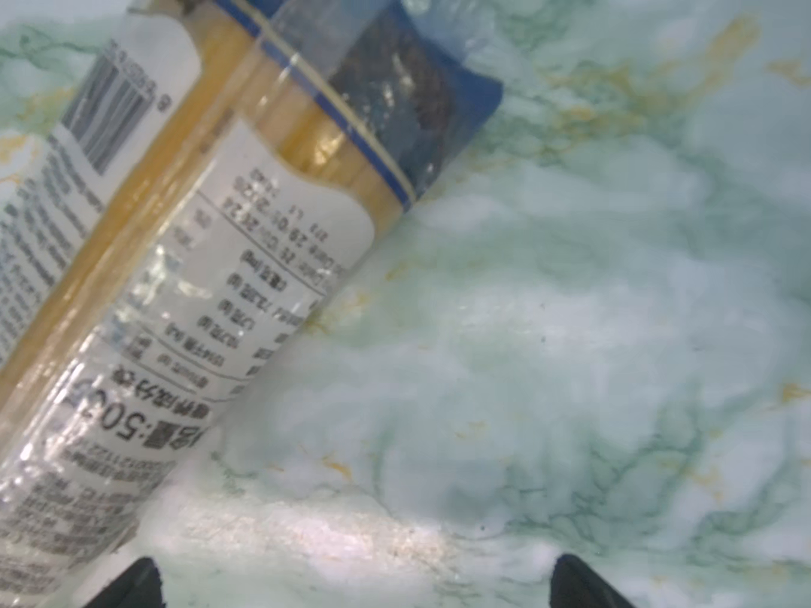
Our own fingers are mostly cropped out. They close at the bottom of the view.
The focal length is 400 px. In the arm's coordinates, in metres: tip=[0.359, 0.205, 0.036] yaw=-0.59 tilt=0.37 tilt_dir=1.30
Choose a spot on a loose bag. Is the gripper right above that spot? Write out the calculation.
Loose bag: at (145, 323)
Spot straight below the gripper: (356, 520)
Gap right in the image ~ -0.040 m
Gap up in the image ~ 0.056 m
Image right, in the arm's axes = (cos(yaw), sin(yaw)) = (cos(-0.59), sin(-0.59)) = (0.831, -0.556)
Image up, in the arm's axes = (-sin(yaw), cos(yaw)) = (0.556, 0.831)
Move = gap right * image right + gap up * image up = -0.040 * (0.831, -0.556) + 0.056 * (0.556, 0.831) = (-0.002, 0.069) m
Target = tip + move = (0.359, 0.205) + (-0.002, 0.069) = (0.357, 0.274) m
Distance to move = sqrt((-0.002)**2 + 0.069**2) = 0.069 m
Lined up (within 0.02 m)? 0.069 >= 0.02, so no
